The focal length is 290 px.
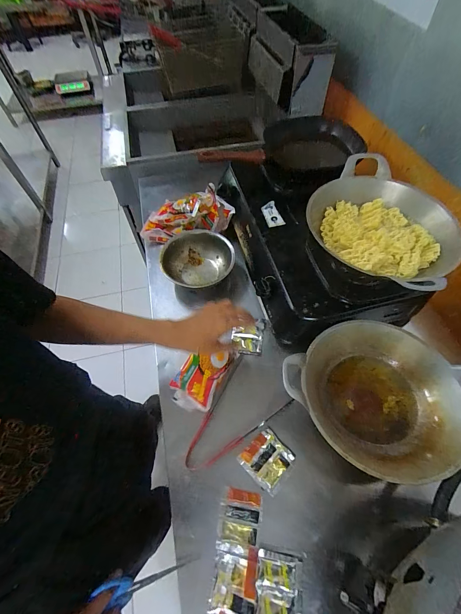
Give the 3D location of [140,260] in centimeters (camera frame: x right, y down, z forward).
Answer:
(-73.4, -38.0, 234.1)

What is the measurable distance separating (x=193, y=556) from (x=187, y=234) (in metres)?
0.678

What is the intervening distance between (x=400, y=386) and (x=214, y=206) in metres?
0.625

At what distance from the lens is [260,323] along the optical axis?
0.672 metres

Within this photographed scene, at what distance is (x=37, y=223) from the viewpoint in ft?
7.882

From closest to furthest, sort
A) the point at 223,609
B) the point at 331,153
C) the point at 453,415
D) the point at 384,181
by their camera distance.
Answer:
1. the point at 223,609
2. the point at 453,415
3. the point at 384,181
4. the point at 331,153

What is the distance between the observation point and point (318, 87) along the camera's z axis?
93.6 cm

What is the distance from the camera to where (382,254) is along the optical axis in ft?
1.704

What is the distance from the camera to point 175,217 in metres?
0.796

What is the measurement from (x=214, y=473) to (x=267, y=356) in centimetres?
25.2

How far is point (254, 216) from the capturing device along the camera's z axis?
0.739 m

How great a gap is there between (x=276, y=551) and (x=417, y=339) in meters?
0.445

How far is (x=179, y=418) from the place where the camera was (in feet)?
1.818

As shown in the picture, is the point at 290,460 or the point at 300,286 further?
the point at 300,286

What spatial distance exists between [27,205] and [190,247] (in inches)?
89.03

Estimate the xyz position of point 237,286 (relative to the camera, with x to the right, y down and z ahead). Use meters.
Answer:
(0.020, -0.056, 0.785)

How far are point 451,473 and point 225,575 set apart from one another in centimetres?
37.4

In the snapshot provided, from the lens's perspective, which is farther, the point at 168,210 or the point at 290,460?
the point at 168,210

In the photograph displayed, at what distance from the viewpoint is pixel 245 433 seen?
0.542 meters

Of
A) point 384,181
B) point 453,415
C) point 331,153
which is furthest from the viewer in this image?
point 331,153

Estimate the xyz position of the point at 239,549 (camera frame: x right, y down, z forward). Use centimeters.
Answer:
(1.4, 38.5, 45.5)

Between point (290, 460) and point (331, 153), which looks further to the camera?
point (331, 153)

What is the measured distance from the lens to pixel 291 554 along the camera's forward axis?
0.451m
